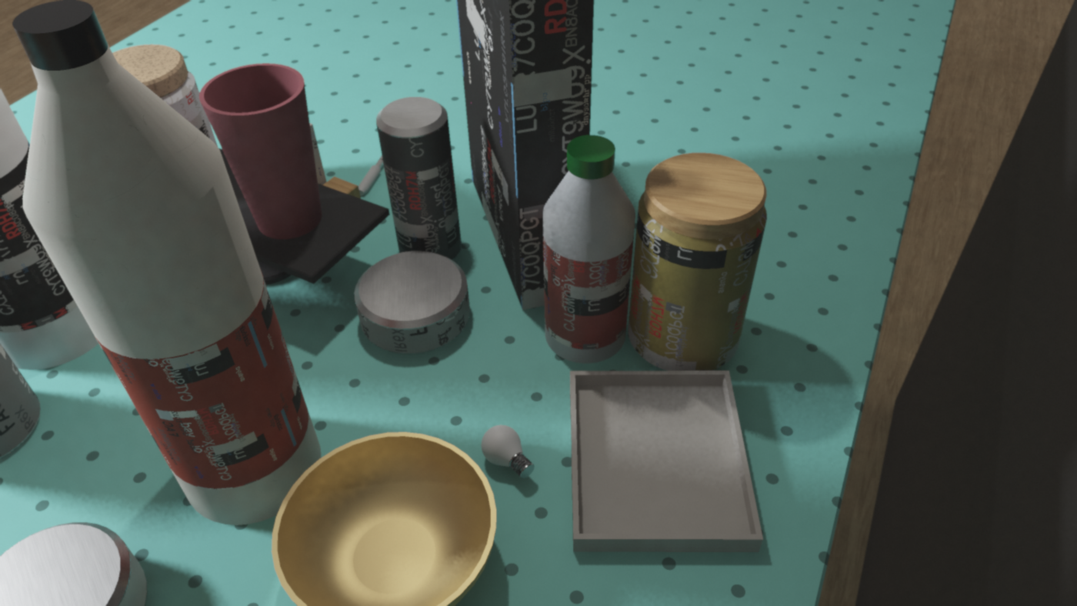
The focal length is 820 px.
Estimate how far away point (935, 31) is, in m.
0.969
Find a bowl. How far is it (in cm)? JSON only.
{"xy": [385, 525], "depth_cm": 50.8}
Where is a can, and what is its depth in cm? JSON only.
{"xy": [420, 175], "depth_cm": 61.5}
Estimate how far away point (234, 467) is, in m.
0.475
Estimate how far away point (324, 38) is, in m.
0.986
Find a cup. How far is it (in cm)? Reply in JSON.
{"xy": [268, 144], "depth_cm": 55.1}
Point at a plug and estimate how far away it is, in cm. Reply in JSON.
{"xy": [371, 177], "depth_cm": 76.4}
